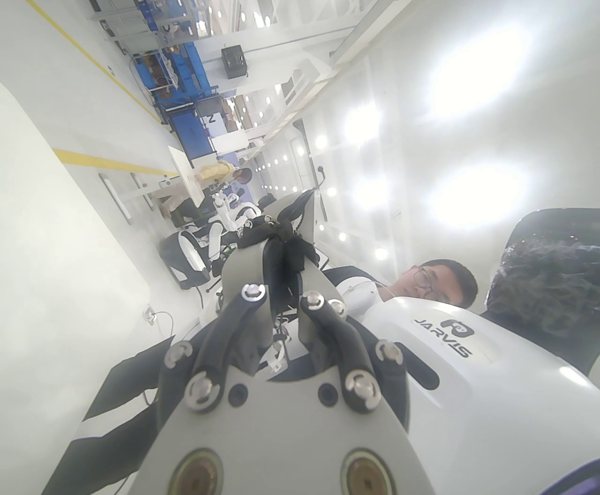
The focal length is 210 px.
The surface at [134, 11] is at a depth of 3.23 m.
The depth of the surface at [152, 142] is 3.53 m.
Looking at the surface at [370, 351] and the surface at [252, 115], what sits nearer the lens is the surface at [370, 351].
